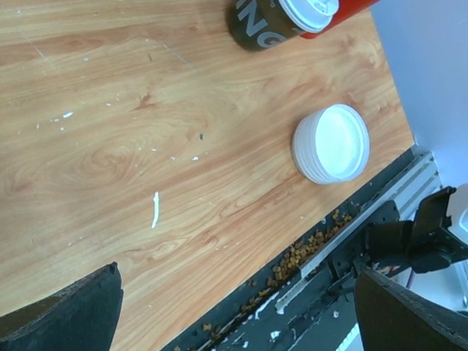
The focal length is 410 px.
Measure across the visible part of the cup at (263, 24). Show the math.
Real span ≈ 11.1 cm
Edge pixels: (227, 24), (327, 24)
Apparent span = 327 - 227 = 100 px
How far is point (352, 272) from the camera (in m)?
0.538
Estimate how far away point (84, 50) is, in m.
0.340
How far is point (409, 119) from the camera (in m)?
0.782
